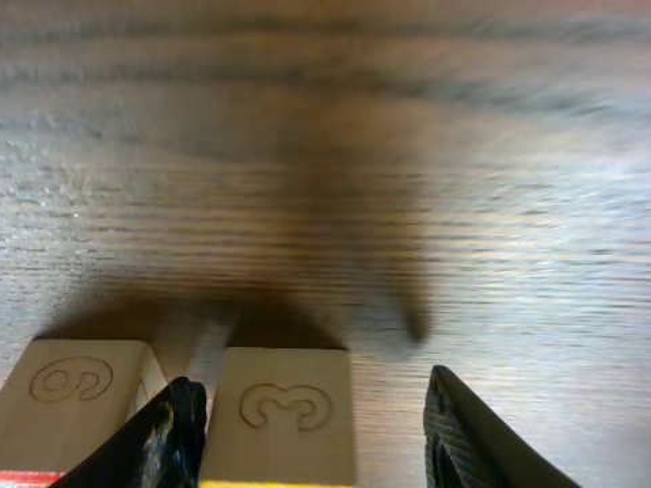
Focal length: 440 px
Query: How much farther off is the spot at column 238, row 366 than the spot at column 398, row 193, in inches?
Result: 0.9
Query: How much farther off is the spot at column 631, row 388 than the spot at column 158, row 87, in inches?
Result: 1.9
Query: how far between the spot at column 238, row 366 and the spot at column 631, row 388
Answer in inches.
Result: 3.7
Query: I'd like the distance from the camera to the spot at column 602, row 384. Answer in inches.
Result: 4.3
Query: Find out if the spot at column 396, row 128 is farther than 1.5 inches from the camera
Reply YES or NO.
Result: YES
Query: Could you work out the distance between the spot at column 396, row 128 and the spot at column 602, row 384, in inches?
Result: 3.5
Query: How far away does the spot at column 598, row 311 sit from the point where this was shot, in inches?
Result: 3.6
